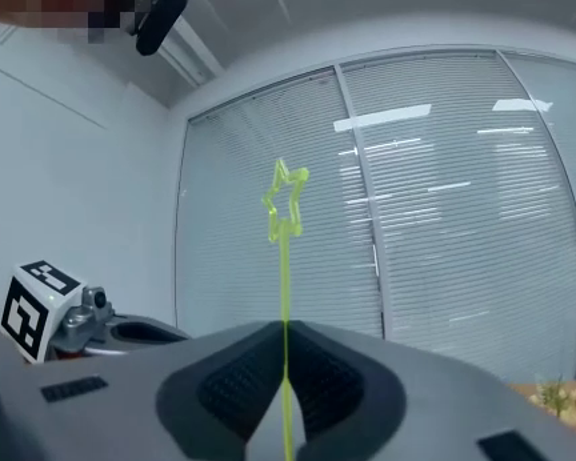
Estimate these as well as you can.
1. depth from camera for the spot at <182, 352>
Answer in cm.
6.8cm
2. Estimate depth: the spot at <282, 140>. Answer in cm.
98.5cm
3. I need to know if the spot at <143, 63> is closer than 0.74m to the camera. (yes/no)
no
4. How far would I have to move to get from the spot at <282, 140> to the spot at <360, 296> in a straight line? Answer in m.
0.829m
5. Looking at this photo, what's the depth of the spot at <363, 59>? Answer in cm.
87.5cm
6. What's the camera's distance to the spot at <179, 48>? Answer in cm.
97.8cm
